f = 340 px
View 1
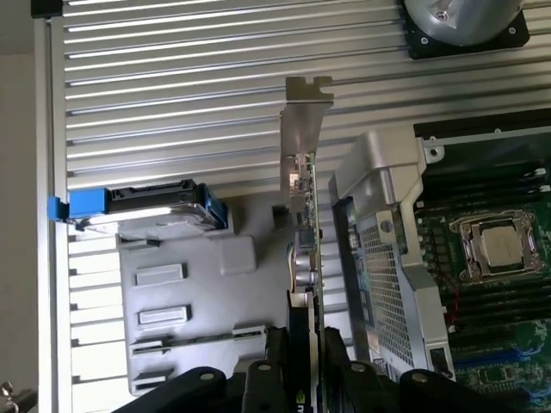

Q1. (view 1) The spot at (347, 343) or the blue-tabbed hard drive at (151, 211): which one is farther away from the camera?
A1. the spot at (347, 343)

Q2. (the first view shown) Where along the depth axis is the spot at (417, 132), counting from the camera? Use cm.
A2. 25.0 centimetres

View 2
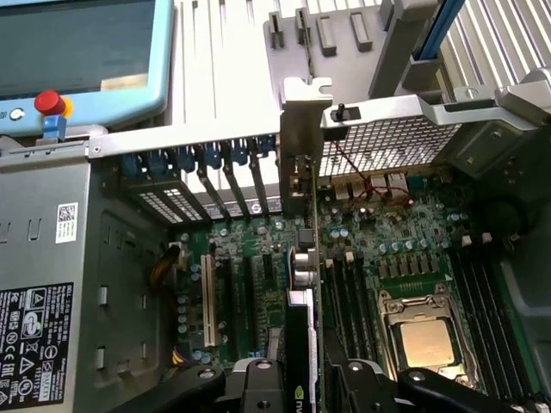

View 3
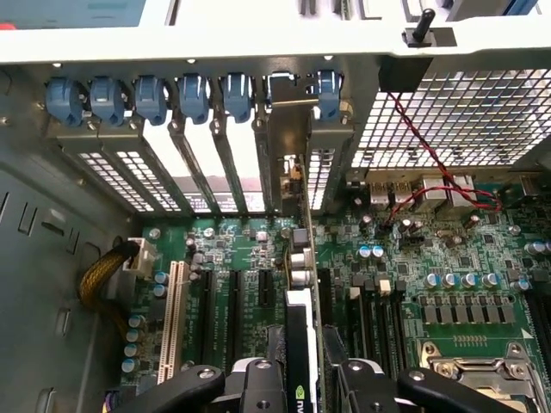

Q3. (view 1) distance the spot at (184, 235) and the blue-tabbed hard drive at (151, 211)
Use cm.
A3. 11.9 centimetres

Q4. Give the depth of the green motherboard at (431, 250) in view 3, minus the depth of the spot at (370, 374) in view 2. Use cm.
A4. 15.5 centimetres

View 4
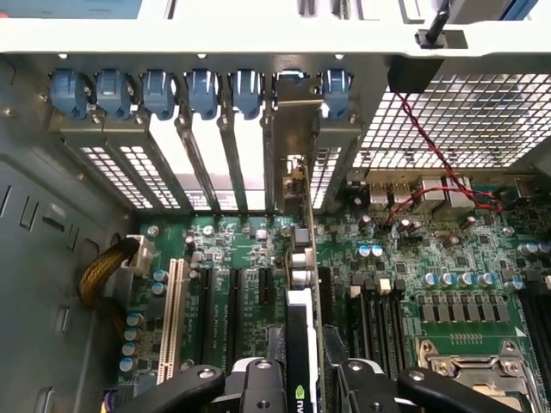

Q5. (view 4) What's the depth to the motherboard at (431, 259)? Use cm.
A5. 24.9 centimetres

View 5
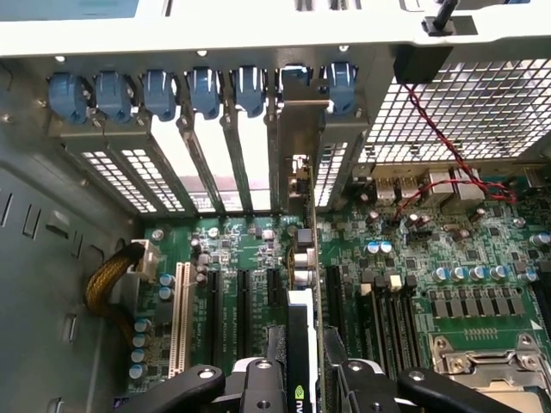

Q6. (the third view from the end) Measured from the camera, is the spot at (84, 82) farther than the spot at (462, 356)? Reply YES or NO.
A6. NO

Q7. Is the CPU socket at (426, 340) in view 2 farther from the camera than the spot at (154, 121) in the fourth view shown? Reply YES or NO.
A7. YES

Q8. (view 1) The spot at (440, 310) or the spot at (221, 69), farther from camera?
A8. the spot at (221, 69)

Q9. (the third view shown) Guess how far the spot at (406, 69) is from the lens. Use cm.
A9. 13.3 centimetres

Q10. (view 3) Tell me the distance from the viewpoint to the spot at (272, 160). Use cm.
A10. 18.5 centimetres

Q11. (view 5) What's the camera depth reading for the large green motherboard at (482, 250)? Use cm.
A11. 24.5 centimetres

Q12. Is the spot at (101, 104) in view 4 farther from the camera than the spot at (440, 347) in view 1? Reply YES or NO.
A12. NO

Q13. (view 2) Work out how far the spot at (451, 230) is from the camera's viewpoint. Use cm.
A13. 34.6 centimetres

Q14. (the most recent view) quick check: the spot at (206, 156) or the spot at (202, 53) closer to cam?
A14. the spot at (202, 53)

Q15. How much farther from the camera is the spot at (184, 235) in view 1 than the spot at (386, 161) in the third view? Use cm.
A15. 14.6 centimetres

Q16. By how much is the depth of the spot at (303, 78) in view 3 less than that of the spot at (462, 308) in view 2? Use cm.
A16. 16.9 centimetres

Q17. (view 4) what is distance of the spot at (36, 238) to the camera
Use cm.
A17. 15.6 centimetres

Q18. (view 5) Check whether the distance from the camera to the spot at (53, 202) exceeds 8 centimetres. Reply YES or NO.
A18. YES

